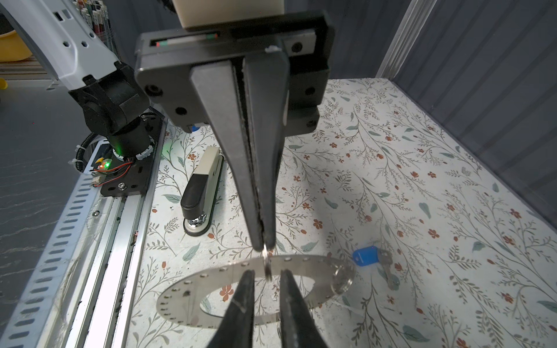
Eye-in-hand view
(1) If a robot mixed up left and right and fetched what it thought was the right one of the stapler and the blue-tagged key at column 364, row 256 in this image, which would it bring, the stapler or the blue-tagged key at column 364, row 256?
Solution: the stapler
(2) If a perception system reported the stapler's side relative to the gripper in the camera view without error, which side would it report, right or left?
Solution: left
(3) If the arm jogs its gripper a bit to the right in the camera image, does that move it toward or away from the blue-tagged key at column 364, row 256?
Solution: toward
